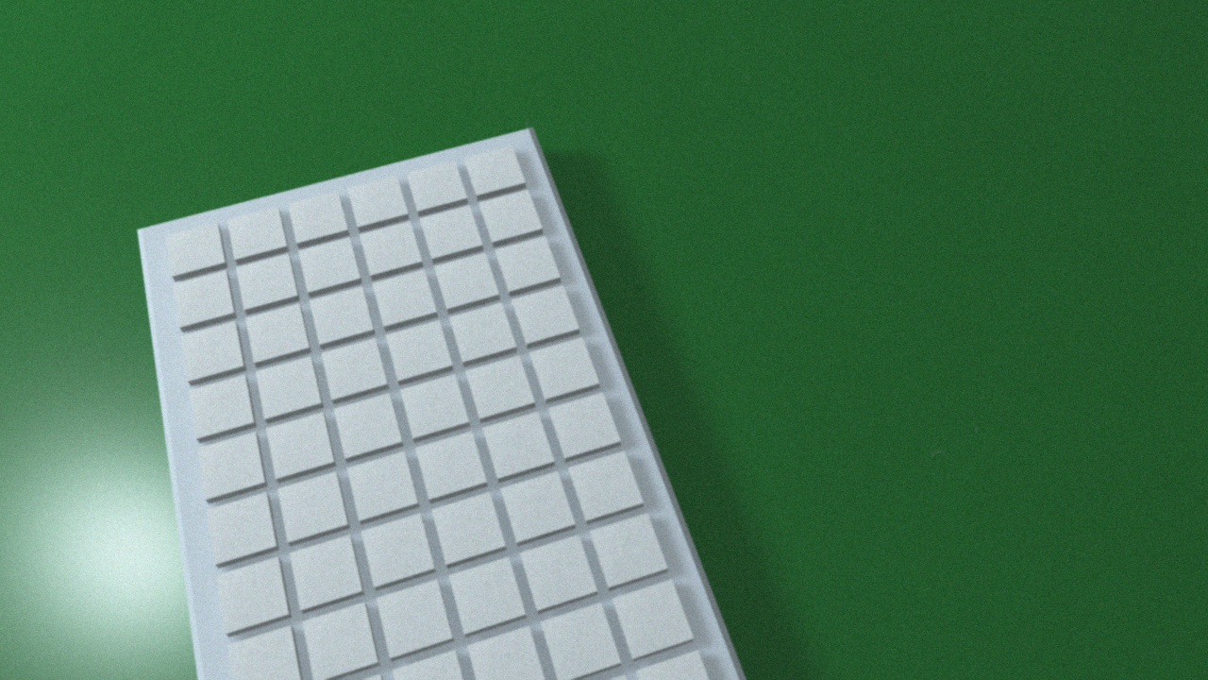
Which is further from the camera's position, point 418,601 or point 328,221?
point 328,221

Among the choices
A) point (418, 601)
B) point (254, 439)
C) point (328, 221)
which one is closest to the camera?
point (418, 601)

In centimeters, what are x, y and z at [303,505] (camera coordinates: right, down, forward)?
(-8.0, 4.4, 29.5)

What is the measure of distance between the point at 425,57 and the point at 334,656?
0.726 feet

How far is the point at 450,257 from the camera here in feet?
1.108

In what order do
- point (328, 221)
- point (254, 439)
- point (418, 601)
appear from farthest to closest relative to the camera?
point (328, 221)
point (254, 439)
point (418, 601)

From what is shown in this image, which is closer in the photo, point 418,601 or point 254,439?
point 418,601

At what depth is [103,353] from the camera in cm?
34.0

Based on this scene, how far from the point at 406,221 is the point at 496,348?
0.188 ft

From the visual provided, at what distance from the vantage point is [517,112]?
387 millimetres

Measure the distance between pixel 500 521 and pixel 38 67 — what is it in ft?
0.837

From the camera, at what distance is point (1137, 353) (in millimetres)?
333

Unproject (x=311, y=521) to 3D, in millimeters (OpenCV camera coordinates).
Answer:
(-77, 48, 293)

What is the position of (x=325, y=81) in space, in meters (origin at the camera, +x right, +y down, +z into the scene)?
(-0.100, -0.092, 0.396)

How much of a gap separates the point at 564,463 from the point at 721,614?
58 mm

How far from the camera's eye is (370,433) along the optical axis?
306 millimetres

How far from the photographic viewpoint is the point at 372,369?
31.6 cm

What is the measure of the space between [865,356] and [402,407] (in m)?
0.139

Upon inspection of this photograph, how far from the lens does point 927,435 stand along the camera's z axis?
0.321 m

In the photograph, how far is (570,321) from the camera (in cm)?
32.3

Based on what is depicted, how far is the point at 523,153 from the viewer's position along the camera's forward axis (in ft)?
1.180

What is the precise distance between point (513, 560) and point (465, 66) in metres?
0.192

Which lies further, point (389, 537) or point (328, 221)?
point (328, 221)
